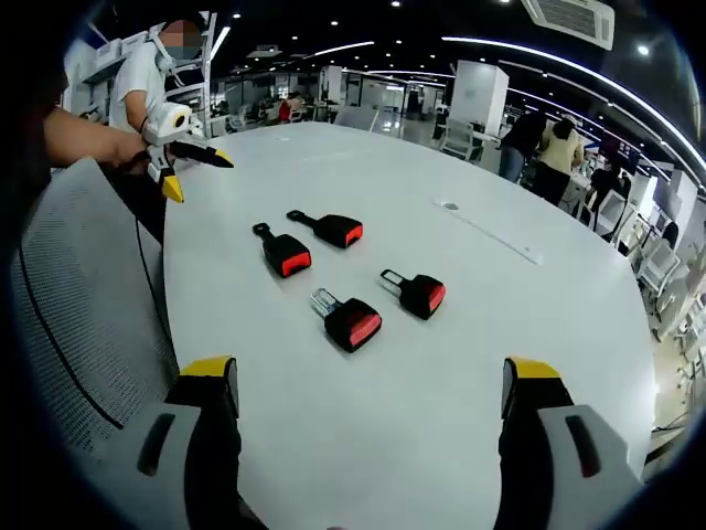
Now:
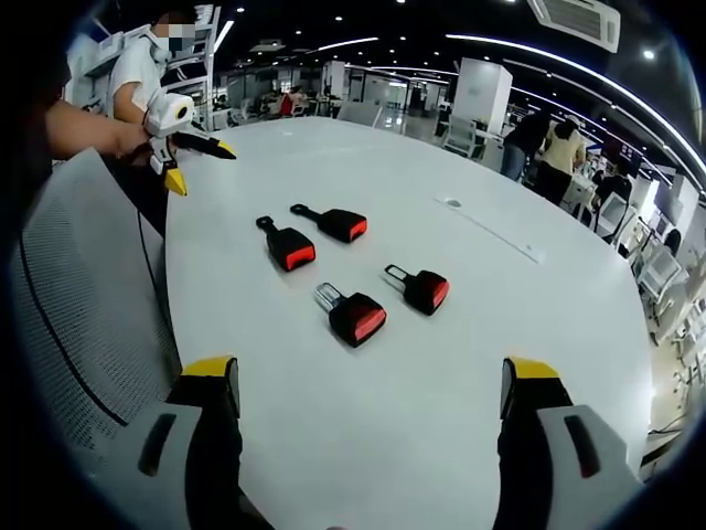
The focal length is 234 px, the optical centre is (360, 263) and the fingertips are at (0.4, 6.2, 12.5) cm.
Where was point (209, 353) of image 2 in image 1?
[207, 354]
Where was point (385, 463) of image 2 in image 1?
[380, 467]
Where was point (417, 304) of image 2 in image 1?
[413, 308]
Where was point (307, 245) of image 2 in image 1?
[303, 251]
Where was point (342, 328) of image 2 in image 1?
[337, 333]
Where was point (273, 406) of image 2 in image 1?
[271, 409]
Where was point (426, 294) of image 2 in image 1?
[422, 298]
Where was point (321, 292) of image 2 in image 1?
[317, 297]
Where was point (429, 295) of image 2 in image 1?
[425, 299]
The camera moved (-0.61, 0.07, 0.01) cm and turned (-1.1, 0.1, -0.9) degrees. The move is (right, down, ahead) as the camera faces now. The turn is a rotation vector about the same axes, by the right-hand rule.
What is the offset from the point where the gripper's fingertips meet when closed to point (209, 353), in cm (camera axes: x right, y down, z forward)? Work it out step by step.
Same point in image 1: (207, 354)
Lens distortion: too large to triangulate
Estimated depth ≈ 20.2 cm
Right of the camera ≈ -16.4 cm
Down from the camera ≈ 9.8 cm
Offset = (right, down, depth) - fingertips = (-16.4, 9.8, 20.2) - (0.4, 6.2, 12.5) = (-16.8, 3.6, 7.7) cm
Between the fingers? no
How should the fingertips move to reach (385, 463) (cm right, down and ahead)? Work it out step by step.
Same point in image 1: (380, 467)
Lens distortion: too large to triangulate
Estimated depth ≈ 14.8 cm
Right of the camera ≈ 2.2 cm
Down from the camera ≈ 17.4 cm
Offset = (right, down, depth) - fingertips = (2.2, 17.4, 14.8) - (0.4, 6.2, 12.5) = (1.8, 11.2, 2.3) cm
Between the fingers? no
